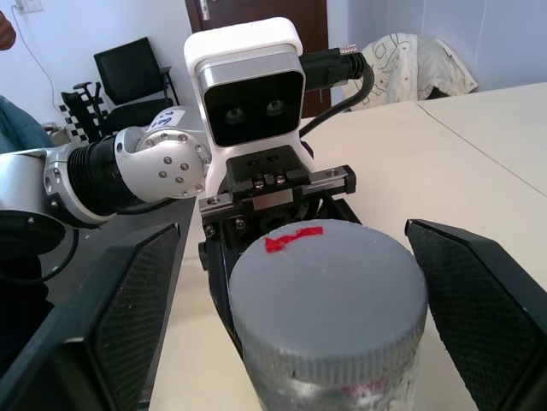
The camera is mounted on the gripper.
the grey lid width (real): 4 centimeters.
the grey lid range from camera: 7 centimeters.
